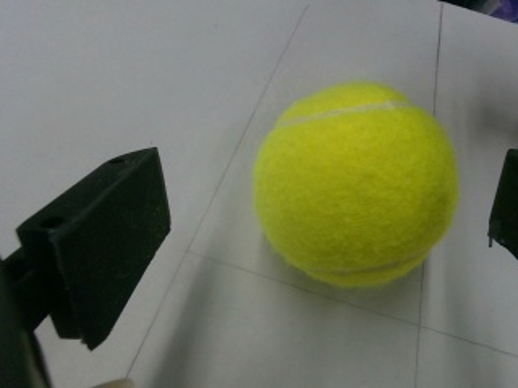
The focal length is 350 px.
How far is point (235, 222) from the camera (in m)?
0.14
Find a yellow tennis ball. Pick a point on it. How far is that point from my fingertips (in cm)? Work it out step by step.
Where the fingertips would meet: pixel (322, 178), depth ≈ 10.8 cm
Yellow tennis ball: pixel (356, 183), depth ≈ 8.9 cm
Ahead = object depth - fingertip depth = 8.9 - 10.8 = -1.9 cm
Right of the fingertips ≈ 0.8 cm
Down from the fingertips ≈ 0.2 cm
Distance = sqrt(ahead^2 + right^2 + down^2) = sqrt((-1.9)^2 + 0.8^2 + 0.2^2) = 2.1 cm
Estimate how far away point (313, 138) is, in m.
0.09
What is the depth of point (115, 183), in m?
0.07
